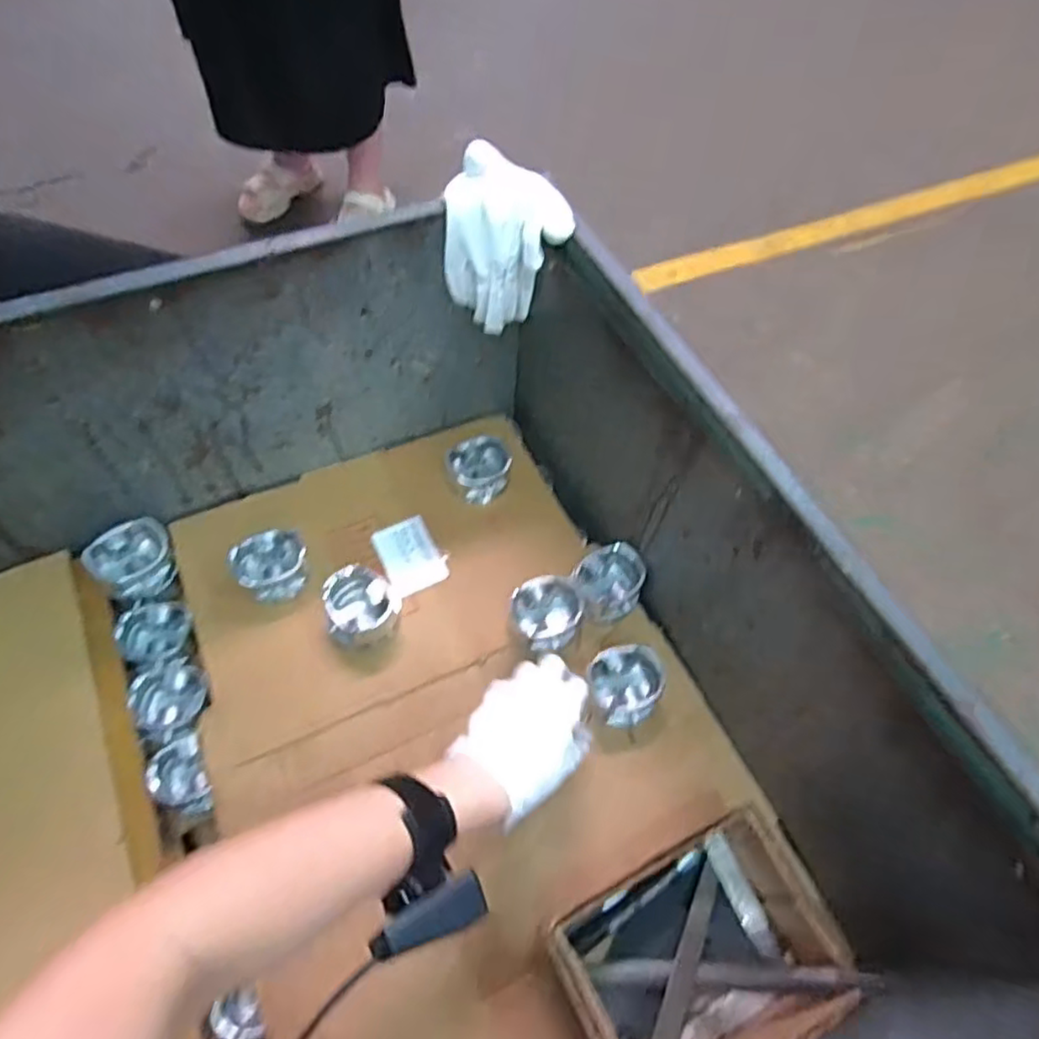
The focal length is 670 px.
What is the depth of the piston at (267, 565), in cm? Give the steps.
Edges: (228, 564), (306, 564)
Physical span ≈ 8.6 cm
Span in pixels = 306 - 228 = 78 px
Depth = focal length · physical span / span in pixels = 670 · 8.6 / 78 = 73.9 cm
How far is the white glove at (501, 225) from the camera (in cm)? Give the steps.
Edges: (531, 170), (456, 304)
Physical span ≈ 15.6 cm
Span in pixels = √((531 - 456)² + (304 - 170)²) = 154 px
Depth = focal length · physical span / span in pixels = 670 · 15.6 / 154 = 67.9 cm
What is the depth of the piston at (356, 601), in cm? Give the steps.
Edges: (361, 565), (361, 648)
Physical span ≈ 8.8 cm
Span in pixels = 648 - 565 = 83 px
Depth = focal length · physical span / span in pixels = 670 · 8.8 / 83 = 71.0 cm
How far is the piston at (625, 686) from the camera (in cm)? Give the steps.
Edges: (626, 644), (626, 729)
Physical span ≈ 8.7 cm
Span in pixels = 729 - 644 = 85 px
Depth = focal length · physical span / span in pixels = 670 · 8.7 / 85 = 68.6 cm
